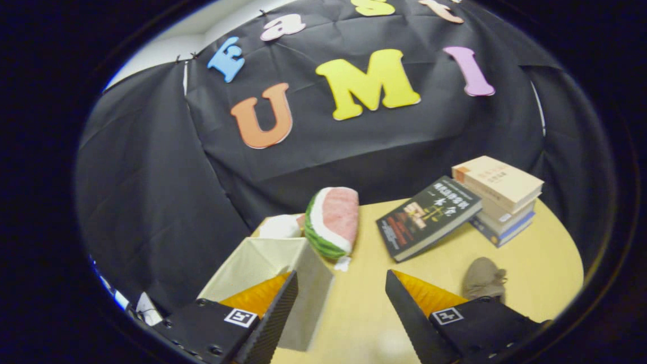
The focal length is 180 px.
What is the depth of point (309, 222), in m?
0.473
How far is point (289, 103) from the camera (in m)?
0.652
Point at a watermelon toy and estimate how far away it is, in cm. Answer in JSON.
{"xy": [332, 211], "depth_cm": 49.4}
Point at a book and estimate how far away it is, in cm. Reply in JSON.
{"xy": [445, 205], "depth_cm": 41.2}
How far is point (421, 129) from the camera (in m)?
0.628
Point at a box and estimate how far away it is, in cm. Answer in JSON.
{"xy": [264, 257], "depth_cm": 41.3}
